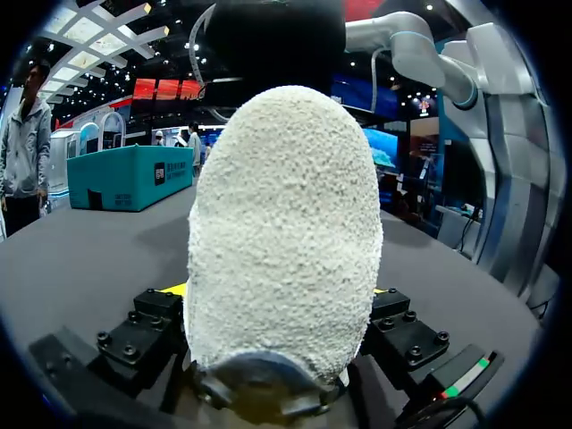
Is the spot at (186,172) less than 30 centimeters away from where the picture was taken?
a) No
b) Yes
a) No

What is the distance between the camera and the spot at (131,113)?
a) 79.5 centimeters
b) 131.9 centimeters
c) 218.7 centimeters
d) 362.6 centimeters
d) 362.6 centimeters

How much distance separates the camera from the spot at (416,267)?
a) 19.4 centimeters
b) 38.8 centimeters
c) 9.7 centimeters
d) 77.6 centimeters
a) 19.4 centimeters

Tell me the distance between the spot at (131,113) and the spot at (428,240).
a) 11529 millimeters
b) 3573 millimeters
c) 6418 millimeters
c) 6418 millimeters

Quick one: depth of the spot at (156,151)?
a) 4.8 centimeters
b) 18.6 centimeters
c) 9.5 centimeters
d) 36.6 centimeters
d) 36.6 centimeters

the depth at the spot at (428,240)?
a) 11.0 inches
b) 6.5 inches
a) 11.0 inches

